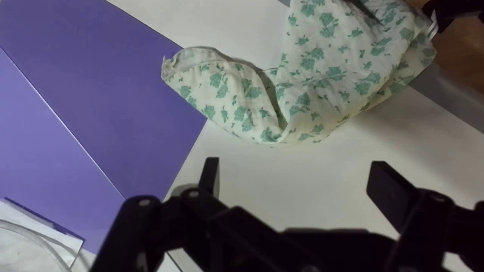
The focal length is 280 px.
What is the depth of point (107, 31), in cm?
30.8
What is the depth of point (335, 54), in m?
0.284
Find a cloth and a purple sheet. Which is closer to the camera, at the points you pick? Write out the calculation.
Cloth: at (353, 57), depth ~ 28.2 cm
Purple sheet: at (86, 52), depth ~ 31.6 cm
Depths: 28.2 < 31.6
Closer: cloth
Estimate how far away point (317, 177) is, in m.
0.347
